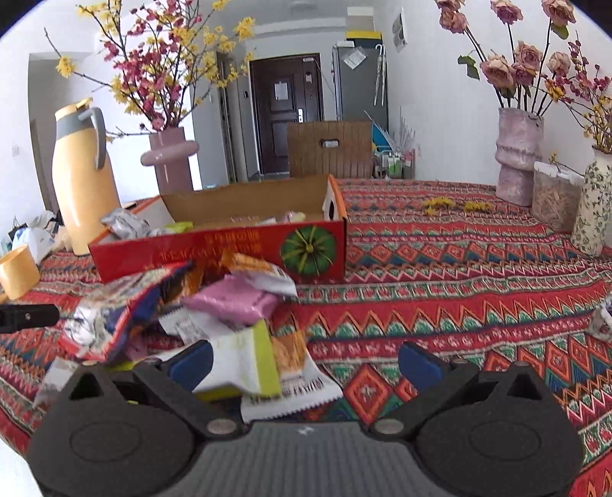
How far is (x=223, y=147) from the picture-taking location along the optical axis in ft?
10.612

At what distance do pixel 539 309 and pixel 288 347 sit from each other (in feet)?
0.868

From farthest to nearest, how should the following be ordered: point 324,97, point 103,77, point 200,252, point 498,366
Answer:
1. point 324,97
2. point 103,77
3. point 200,252
4. point 498,366

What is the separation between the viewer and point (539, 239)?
36.9cm

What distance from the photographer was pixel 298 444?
50 millimetres

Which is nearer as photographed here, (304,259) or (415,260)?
(304,259)

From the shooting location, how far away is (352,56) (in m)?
2.321

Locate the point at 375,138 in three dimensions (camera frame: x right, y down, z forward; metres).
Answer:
(0.583, -1.164, 2.174)

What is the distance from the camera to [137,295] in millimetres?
215

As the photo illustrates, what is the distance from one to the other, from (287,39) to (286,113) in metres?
1.308

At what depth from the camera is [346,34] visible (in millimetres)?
2288

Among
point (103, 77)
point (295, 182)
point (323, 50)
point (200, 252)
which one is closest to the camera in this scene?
point (200, 252)

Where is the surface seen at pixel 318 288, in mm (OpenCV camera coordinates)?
(12, 13, 296)

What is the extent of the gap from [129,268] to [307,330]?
0.765ft

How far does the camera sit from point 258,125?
4221 millimetres

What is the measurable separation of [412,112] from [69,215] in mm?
2149

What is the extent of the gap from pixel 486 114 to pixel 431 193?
0.629 metres

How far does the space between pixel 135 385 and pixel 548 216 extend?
0.654m

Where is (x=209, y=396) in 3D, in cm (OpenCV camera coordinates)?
(-6.3, 7.7, 16.4)

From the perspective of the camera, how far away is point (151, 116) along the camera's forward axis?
1.626 feet

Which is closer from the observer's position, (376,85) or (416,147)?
(416,147)

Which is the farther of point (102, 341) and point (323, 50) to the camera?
point (323, 50)

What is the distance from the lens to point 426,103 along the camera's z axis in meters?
1.444
